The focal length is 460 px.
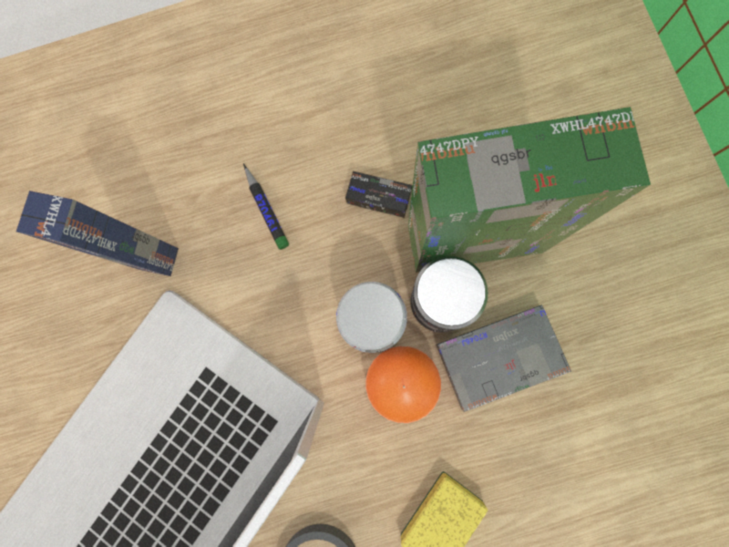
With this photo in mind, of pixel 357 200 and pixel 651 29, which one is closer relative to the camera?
pixel 357 200

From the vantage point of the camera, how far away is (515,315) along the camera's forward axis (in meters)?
0.534

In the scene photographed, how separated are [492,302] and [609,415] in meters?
0.184

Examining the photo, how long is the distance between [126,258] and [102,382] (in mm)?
180

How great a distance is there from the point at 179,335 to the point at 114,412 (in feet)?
0.391

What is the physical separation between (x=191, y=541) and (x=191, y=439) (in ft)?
0.365

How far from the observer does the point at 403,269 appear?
578 millimetres

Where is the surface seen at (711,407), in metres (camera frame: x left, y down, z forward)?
(-0.398, 0.154, 0.530)

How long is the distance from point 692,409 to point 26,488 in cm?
78.8

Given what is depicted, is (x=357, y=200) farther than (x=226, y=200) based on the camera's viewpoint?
No

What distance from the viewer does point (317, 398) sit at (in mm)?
549

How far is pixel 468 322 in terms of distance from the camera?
1.495ft

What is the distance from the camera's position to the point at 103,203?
2.025ft

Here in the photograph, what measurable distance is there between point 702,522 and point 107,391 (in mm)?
704

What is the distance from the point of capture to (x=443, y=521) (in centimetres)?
50.2

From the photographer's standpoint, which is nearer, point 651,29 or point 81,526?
point 81,526

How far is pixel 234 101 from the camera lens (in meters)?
0.629

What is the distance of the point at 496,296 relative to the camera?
0.565 m

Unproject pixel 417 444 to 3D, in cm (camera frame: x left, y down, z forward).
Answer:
(-6.3, 20.1, 54.4)

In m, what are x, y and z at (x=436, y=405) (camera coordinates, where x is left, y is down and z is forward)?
(-0.086, 0.157, 0.549)

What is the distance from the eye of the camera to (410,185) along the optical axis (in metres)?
0.568
